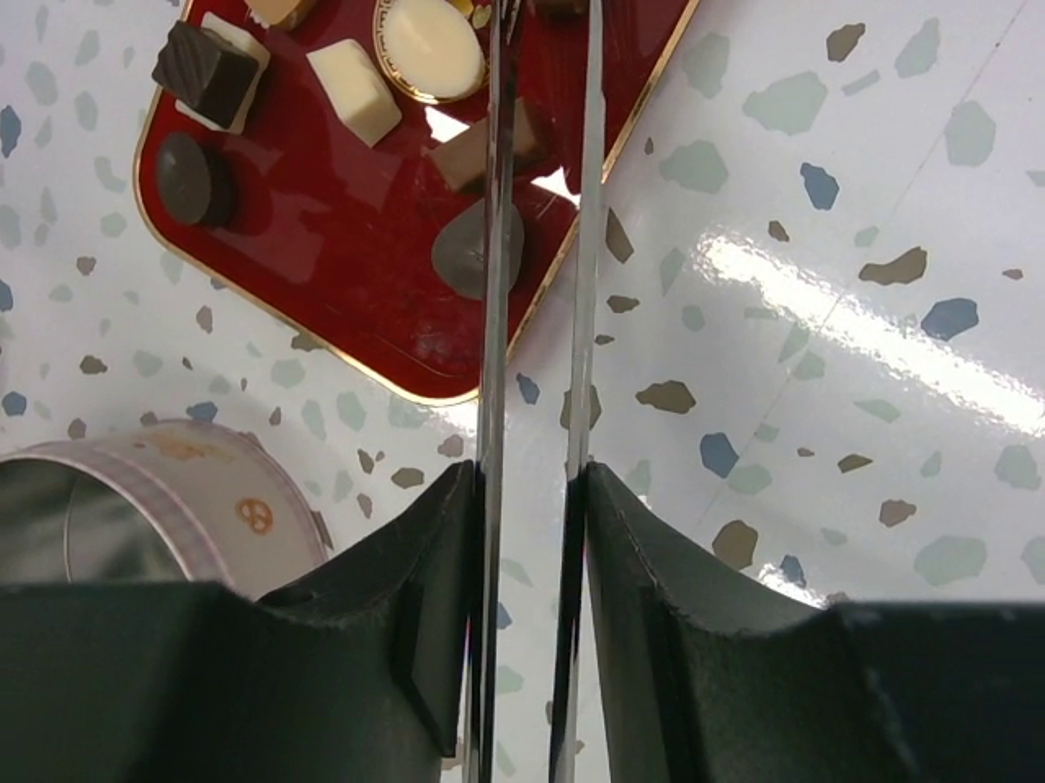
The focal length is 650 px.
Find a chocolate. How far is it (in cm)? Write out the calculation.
Pixel: (201, 69)
Edges: (185, 104), (223, 39)
Span in the image = √((223 - 185)² + (104 - 39)²) = 75 px
Physical span ≈ 2.6 cm
Depth = focal length × physical span / span in the image = 650 × 2.6 / 75 = 22.5 cm
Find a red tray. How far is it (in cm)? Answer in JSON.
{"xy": [329, 237], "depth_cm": 24.5}
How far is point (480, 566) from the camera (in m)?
0.134
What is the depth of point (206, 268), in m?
0.238
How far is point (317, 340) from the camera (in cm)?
23.1
